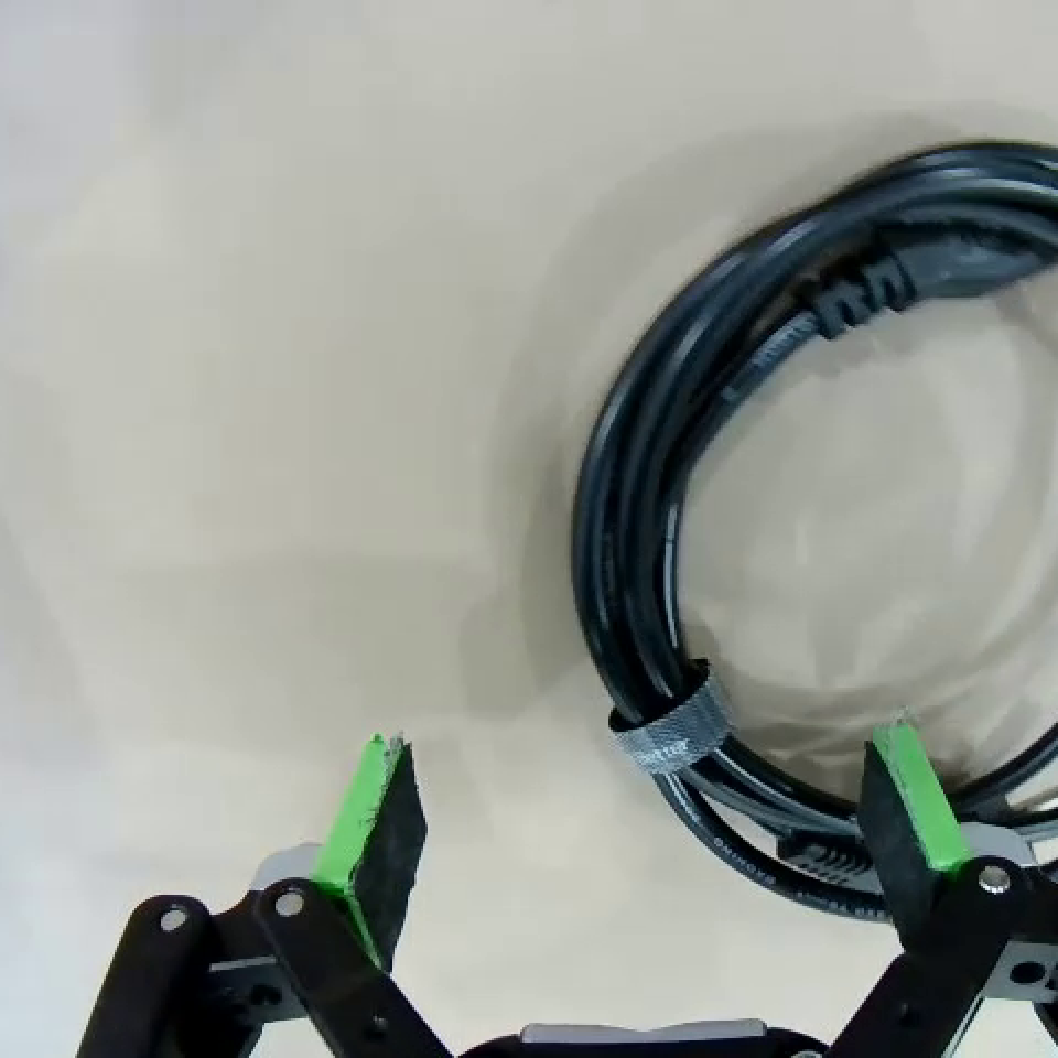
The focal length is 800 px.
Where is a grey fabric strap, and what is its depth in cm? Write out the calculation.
Pixel: (671, 743)
Opposite edges: (626, 751), (726, 705)
Span in the image = √((726 - 626)² + (751 - 705)²) = 110 px
True span ≈ 2.1 cm
Depth = focal length · true span / span in the image = 800 · 2.1 / 110 = 15.3 cm
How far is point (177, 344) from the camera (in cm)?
12.6
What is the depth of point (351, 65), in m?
0.114
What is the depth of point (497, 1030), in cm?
19.4
